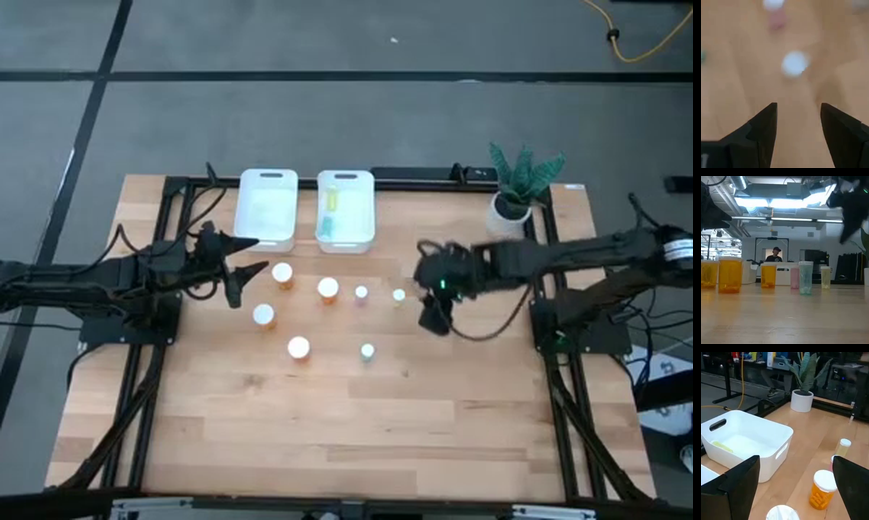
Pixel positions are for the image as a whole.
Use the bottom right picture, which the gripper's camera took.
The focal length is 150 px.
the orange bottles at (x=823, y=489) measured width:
39 millimeters.
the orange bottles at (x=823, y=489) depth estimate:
250 millimeters.
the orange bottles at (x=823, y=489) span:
77 millimeters.
